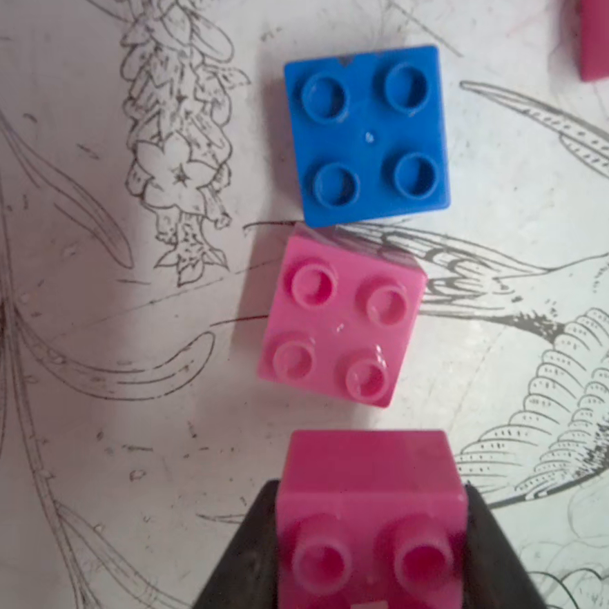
Based on the image, is the pink square @ 346,303 more than 6.8 cm across? Answer yes or no.
no

For grasp planning: is the width of the blue brick @ 364,102 less than 7 cm? Answer yes or no.
yes

The pink square @ 346,303 doesn't move. Which direction in the frame, up or down, does the blue brick @ 364,102 have to travel to reach it?
down

